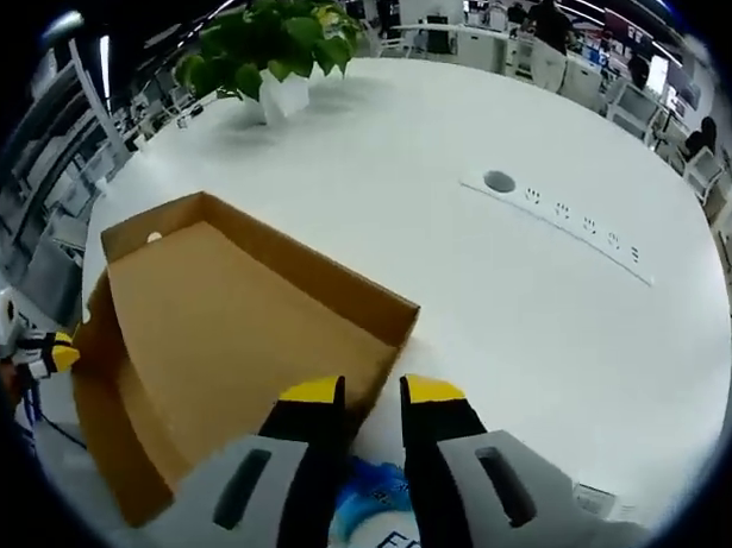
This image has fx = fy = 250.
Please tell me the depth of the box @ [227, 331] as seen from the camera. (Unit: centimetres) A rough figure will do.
16 cm or so.

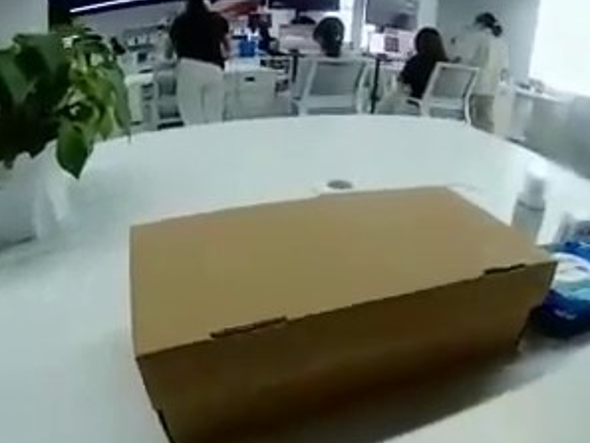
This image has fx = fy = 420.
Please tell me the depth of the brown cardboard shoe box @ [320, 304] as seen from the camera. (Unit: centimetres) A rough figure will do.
22 cm or so.

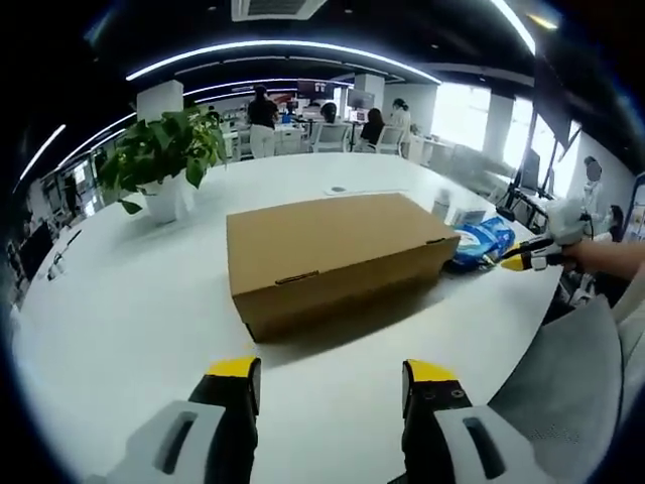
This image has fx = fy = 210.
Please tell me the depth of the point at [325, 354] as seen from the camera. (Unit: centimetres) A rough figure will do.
22 cm or so.

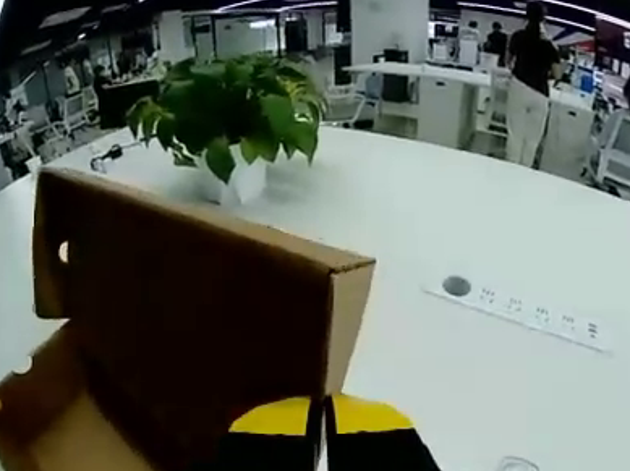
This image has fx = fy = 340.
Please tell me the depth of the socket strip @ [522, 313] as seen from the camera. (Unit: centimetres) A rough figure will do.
38 cm or so.

